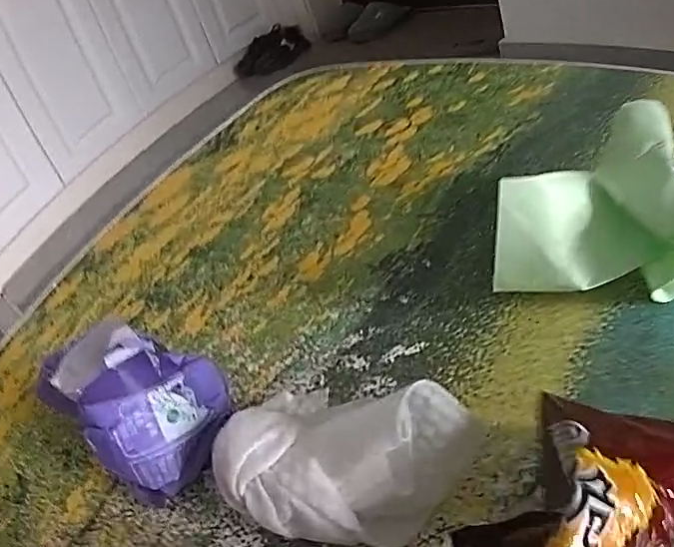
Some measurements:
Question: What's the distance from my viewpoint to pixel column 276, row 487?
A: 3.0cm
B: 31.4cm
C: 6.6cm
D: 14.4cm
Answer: D

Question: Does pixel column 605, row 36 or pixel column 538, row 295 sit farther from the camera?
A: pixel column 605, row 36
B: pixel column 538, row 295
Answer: A

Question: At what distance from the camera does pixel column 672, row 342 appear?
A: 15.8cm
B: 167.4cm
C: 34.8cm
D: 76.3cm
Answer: A

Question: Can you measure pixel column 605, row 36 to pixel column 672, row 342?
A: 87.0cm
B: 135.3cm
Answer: B

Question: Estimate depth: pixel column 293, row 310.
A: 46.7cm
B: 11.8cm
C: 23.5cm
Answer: C

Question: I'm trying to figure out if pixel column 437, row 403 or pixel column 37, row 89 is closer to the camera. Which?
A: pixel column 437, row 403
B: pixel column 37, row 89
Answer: A

